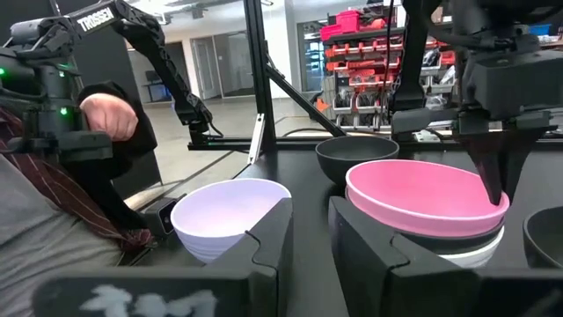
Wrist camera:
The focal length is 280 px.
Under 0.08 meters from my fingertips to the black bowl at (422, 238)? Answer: nope
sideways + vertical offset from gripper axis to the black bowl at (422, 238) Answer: 0.110 meters right; 0.093 meters down
